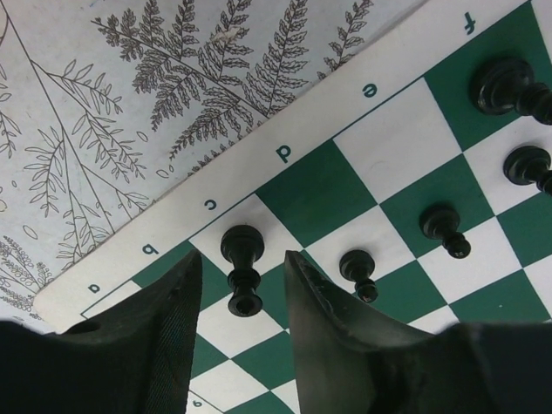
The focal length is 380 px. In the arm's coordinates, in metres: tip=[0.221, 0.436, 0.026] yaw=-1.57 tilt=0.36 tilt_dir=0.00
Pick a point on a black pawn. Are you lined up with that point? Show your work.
Black pawn: at (528, 170)
Where the gripper would land: (244, 236)
Error right in the image ≈ 0.107 m
Error up in the image ≈ 0.032 m
Image right, in the arm's axes = (cos(yaw), sin(yaw)) = (cos(-1.57), sin(-1.57)) = (0.001, -1.000)
Image up, in the arm's axes = (-sin(yaw), cos(yaw)) = (1.000, 0.001)
Move = error right · image right + error up · image up = 0.107 · (0.001, -1.000) + 0.032 · (1.000, 0.001) = (0.032, -0.107) m
Goal = tip + move = (0.221, 0.436) + (0.032, -0.107) = (0.253, 0.329) m
Distance to move = √(0.032² + (-0.107)²) = 0.112 m
Lined up (within 0.02 m)? 0.112 ≥ 0.02, so no
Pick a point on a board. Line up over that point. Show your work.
Board: at (382, 147)
Where the gripper would land: (244, 236)
Error right in the image ≈ 0.053 m
Error up in the image ≈ 0.038 m
Image right, in the arm's axes = (cos(yaw), sin(yaw)) = (cos(-1.57), sin(-1.57)) = (0.001, -1.000)
Image up, in the arm's axes = (-sin(yaw), cos(yaw)) = (1.000, 0.001)
Move = error right · image right + error up · image up = 0.053 · (0.001, -1.000) + 0.038 · (1.000, 0.001) = (0.038, -0.053) m
Goal = tip + move = (0.221, 0.436) + (0.038, -0.053) = (0.259, 0.383) m
Distance to move = √(0.038² + (-0.053)²) = 0.065 m
Lined up to begin with (within 0.02 m)? 0.065 ≥ 0.02, so no
